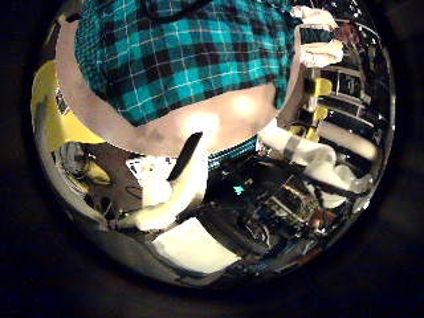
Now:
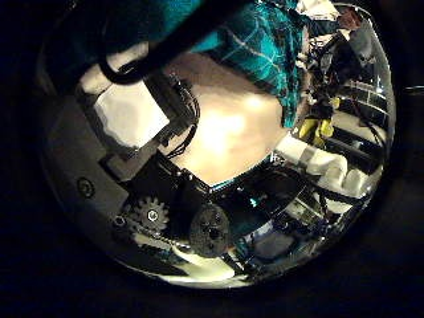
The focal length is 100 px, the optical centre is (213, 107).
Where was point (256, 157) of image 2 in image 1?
[242, 133]
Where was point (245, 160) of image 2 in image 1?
[232, 134]
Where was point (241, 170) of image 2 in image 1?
[228, 145]
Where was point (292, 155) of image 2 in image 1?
[277, 143]
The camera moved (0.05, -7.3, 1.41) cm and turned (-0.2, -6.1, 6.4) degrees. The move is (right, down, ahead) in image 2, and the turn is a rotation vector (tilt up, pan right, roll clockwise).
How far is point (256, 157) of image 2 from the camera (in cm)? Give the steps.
Match in image 1: (242, 133)
Lens distortion: too large to triangulate
Estimated depth ~ 23.9 cm
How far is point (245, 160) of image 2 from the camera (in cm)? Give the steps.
Match in image 1: (232, 134)
Lens distortion: too large to triangulate
Estimated depth ~ 22.5 cm
